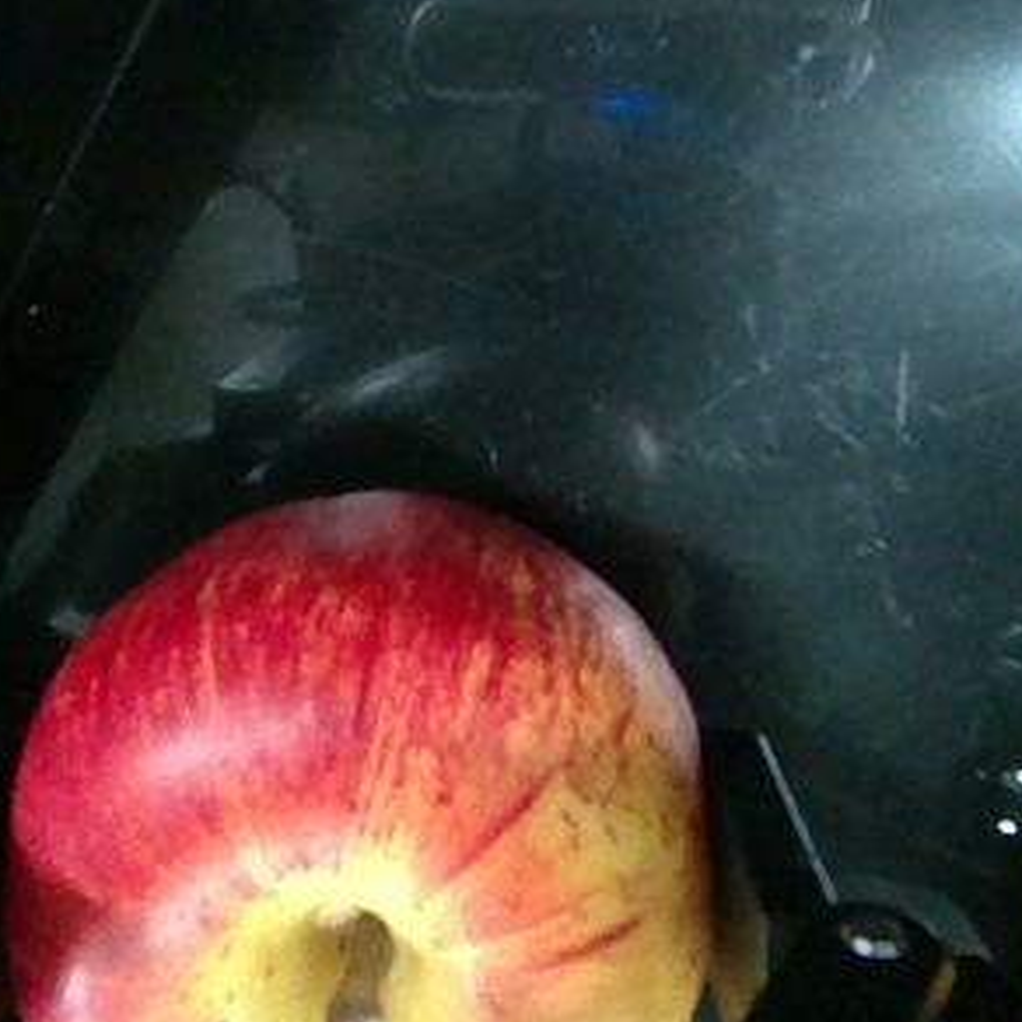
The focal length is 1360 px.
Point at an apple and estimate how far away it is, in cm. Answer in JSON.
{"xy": [358, 873], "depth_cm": 12.0}
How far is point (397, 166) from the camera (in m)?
0.173
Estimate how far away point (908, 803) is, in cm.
17.9
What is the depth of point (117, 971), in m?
0.124
